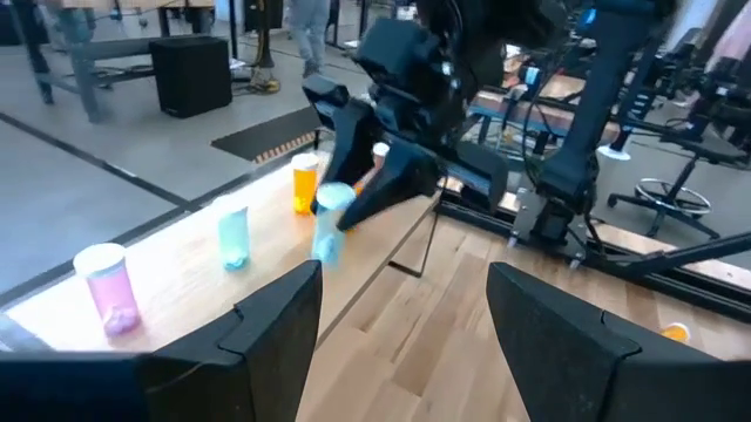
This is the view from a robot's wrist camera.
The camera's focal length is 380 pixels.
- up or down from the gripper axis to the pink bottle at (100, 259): down
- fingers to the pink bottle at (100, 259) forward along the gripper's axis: 0.11 m
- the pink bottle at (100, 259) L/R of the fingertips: left
